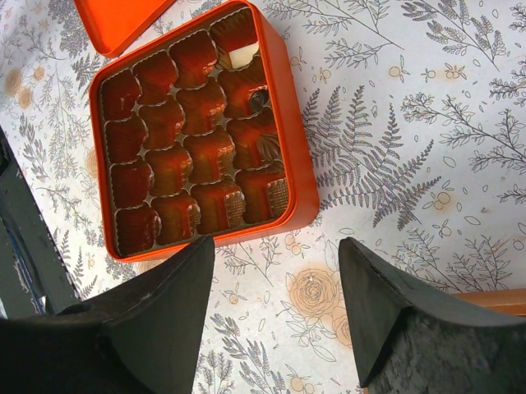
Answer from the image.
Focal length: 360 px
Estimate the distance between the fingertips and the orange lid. 39.6 centimetres
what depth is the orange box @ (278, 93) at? 26.7 centimetres
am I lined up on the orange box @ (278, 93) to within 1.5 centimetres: no
